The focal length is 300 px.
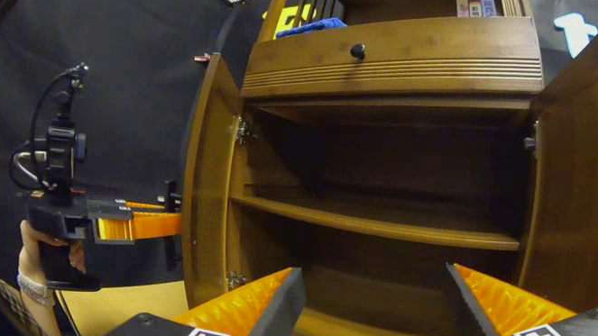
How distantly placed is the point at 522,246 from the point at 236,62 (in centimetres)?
123.3

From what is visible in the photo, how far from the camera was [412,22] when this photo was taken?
15.64 inches

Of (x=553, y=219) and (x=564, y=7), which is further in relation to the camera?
(x=564, y=7)

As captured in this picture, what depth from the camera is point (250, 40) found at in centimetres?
117.1

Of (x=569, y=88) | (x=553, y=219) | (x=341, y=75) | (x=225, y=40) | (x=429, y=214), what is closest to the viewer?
(x=569, y=88)

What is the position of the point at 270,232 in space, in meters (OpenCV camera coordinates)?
(-0.077, 0.183, 0.706)

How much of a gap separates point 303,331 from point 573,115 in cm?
61.9

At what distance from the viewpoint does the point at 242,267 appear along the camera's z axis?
0.622m

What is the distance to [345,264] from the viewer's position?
0.795m

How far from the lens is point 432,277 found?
65.3cm

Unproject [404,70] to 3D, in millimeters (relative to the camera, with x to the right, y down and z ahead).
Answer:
(156, -169, 395)

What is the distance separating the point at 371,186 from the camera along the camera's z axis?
2.545ft

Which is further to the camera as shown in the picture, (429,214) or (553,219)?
(429,214)

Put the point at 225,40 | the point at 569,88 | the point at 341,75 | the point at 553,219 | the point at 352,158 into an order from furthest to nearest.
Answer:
the point at 225,40 > the point at 352,158 > the point at 341,75 > the point at 553,219 > the point at 569,88

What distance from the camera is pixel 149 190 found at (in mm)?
1006

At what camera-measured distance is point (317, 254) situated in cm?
84.9

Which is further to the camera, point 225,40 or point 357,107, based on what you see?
point 225,40

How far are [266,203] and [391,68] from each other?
369 millimetres

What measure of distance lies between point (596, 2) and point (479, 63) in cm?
106.9

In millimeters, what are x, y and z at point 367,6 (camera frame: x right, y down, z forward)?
(219, -667, 880)

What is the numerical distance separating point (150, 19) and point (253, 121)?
2.570 feet

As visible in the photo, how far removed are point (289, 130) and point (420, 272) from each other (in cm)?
55.1

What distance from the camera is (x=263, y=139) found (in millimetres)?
677
